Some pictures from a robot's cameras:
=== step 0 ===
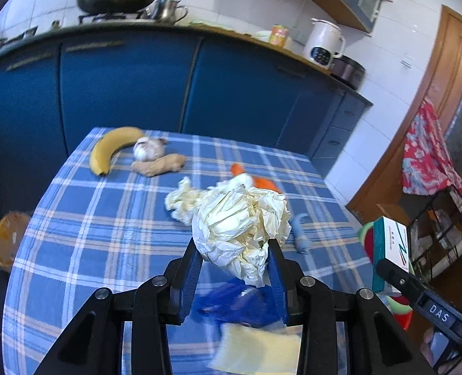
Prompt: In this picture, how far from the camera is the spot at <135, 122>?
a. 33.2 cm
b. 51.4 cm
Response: b.

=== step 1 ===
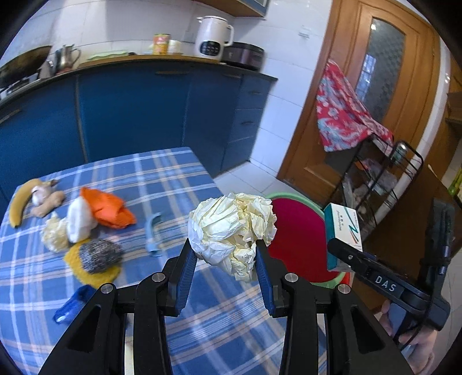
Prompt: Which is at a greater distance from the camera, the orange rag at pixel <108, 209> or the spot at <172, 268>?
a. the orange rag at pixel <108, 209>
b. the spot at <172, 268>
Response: a.

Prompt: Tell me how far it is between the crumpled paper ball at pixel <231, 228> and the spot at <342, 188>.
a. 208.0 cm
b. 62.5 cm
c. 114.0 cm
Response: c.

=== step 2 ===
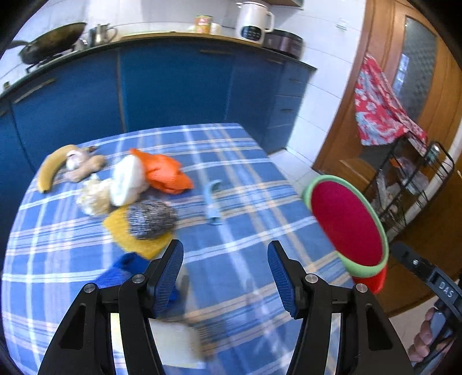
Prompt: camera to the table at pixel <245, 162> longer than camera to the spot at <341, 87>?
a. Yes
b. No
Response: b.

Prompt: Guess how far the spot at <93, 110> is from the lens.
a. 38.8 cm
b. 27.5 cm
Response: a.

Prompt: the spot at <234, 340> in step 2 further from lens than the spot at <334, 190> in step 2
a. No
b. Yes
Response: a.

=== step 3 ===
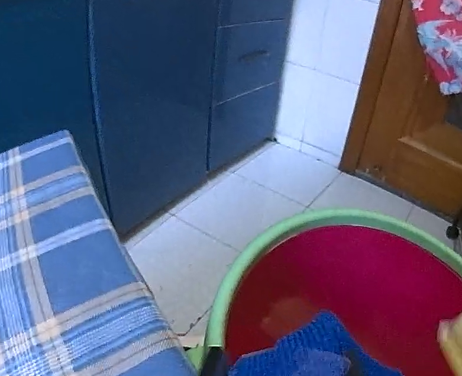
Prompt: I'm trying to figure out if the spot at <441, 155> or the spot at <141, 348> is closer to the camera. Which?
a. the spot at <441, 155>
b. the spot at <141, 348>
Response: b.

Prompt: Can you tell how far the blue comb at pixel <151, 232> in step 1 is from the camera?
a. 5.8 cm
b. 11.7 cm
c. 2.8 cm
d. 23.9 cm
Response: d.

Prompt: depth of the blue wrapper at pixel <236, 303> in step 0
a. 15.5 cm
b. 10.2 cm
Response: a.

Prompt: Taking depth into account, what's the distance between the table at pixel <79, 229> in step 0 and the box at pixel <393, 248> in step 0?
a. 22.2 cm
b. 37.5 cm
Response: b.

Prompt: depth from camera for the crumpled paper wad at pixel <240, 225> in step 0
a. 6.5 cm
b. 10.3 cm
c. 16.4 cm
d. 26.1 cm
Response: b.

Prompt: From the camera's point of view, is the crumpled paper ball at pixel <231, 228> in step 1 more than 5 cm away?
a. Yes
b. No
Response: a.

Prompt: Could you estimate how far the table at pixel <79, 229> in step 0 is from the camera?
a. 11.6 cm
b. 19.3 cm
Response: b.

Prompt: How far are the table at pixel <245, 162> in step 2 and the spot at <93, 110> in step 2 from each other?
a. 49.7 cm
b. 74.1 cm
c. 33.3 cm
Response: a.

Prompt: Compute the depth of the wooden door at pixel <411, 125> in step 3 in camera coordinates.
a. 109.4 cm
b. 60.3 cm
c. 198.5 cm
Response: a.

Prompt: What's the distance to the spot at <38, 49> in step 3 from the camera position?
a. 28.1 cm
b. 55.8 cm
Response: b.

